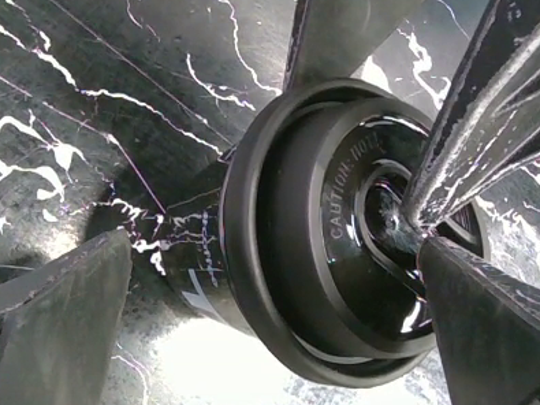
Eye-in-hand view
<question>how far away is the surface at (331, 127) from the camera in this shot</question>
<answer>5.2 in</answer>
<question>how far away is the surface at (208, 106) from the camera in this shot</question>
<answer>9.5 in</answer>
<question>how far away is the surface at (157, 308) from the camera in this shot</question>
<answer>8.7 in</answer>
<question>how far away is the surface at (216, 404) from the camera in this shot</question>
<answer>9.0 in</answer>
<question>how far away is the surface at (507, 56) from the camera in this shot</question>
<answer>4.2 in</answer>
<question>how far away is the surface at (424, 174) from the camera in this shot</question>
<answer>5.1 in</answer>
